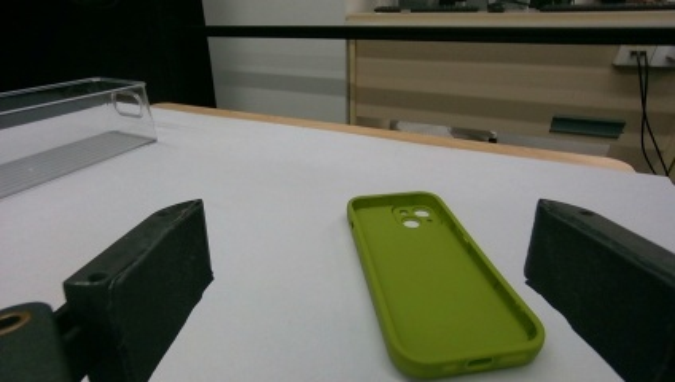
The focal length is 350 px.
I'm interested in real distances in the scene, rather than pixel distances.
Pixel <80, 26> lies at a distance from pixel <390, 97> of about 124 centimetres.
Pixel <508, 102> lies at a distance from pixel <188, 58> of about 134 centimetres.
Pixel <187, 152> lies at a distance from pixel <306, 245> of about 25 centimetres.
